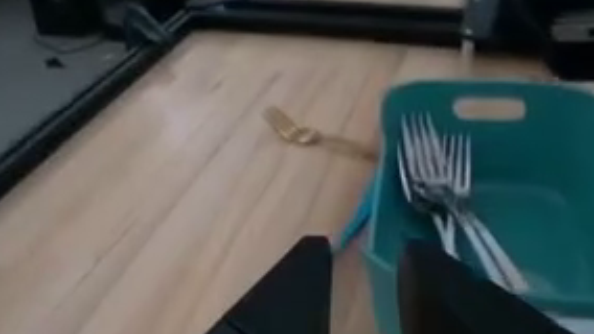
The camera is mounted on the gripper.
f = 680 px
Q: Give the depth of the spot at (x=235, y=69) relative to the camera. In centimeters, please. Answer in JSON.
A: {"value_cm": 68.5}
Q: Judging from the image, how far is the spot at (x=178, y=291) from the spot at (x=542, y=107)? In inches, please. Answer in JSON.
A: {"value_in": 10.5}
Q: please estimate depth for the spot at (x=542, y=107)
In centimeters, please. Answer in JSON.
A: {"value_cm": 45.4}
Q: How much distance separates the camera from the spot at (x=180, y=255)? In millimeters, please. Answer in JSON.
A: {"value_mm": 442}
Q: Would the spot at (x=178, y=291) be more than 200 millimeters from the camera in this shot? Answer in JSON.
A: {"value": true}
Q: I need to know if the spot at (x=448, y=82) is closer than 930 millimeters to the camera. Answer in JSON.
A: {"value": true}
